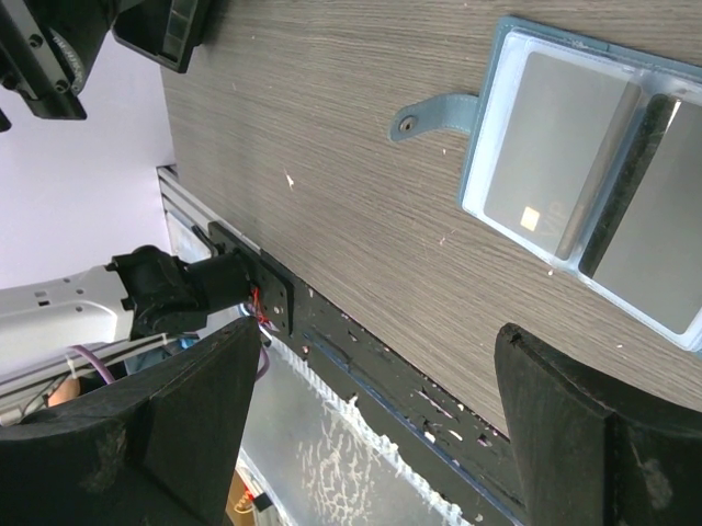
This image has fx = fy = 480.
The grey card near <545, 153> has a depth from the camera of 21.5 cm.
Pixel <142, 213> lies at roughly 79.1 cm from the camera.
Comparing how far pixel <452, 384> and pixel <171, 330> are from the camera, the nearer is pixel <452, 384>.
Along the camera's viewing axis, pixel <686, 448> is 5.2 cm out.
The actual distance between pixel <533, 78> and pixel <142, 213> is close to 71.6 cm.
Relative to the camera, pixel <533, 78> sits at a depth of 21.0 cm.
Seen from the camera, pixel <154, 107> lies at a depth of 72.9 cm.
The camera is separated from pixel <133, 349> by 71.1 cm.
